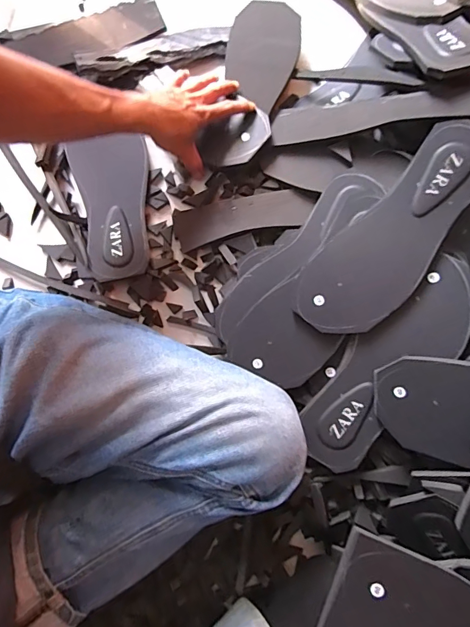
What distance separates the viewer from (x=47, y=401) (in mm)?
368

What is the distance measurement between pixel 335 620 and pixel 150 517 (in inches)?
7.07

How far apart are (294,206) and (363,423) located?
0.877 feet

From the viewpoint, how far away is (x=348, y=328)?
46.7cm

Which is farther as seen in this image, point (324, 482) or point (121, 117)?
point (324, 482)

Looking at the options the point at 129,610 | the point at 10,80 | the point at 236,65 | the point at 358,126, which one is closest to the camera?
the point at 10,80

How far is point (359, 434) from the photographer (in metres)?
0.466

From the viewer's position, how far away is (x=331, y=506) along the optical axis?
0.480 meters

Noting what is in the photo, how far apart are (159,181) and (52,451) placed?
35.9 cm

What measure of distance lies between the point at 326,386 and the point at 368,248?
6.23 inches

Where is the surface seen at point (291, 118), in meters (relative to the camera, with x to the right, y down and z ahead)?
(0.072, -0.260, 0.543)

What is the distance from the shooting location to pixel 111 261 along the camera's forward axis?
1.638 ft

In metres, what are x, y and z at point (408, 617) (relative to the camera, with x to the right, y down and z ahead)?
(0.142, 0.251, 0.377)

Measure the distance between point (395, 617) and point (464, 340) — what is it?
258 mm

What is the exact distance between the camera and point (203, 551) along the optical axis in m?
0.472

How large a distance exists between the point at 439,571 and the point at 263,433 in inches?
7.05

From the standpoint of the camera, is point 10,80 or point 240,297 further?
point 240,297

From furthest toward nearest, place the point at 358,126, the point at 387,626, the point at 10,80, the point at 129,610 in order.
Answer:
1. the point at 358,126
2. the point at 129,610
3. the point at 387,626
4. the point at 10,80

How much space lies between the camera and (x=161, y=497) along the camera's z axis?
15.40 inches

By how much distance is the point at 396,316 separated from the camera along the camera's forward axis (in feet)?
1.541

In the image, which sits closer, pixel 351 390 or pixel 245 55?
pixel 351 390

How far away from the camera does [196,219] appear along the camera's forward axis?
53.1 cm

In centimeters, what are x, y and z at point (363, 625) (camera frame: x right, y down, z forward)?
(10.6, 26.3, 38.1)
